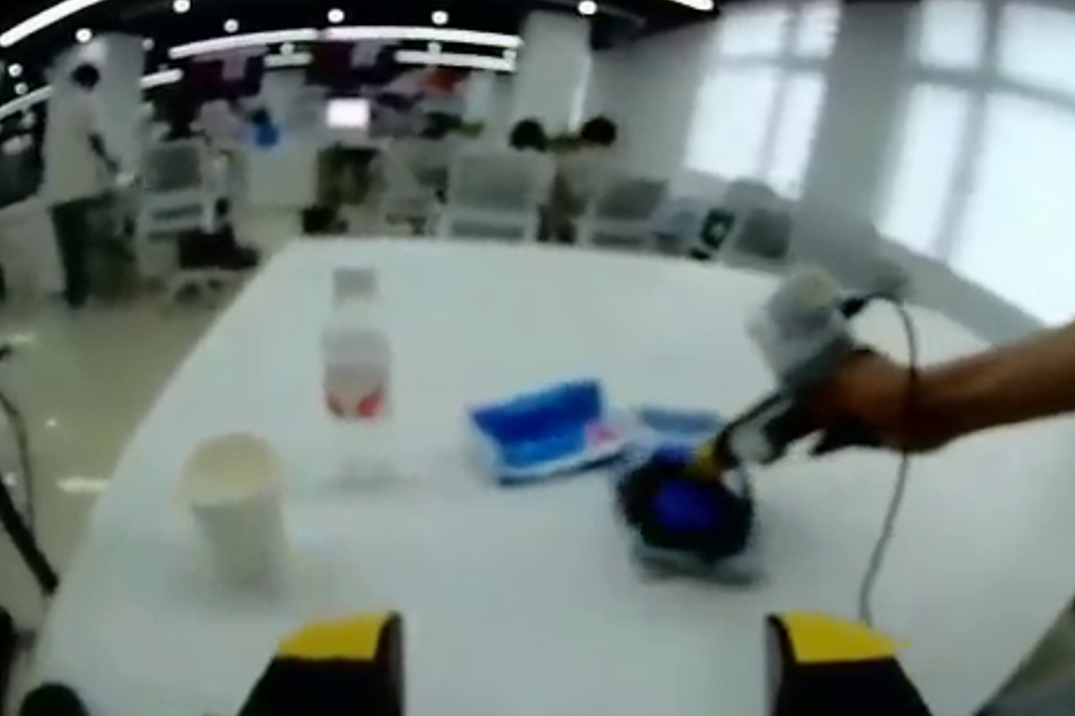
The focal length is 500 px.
| the blue tissue pack at pixel (552,433) width estimate | 0.08 metres |
| camera proximity the blue tissue pack at pixel (552,433) vs the paper cup | the paper cup |
| the blue tissue pack at pixel (552,433) to the paper cup at pixel (228,487) straight line | 0.28 metres |
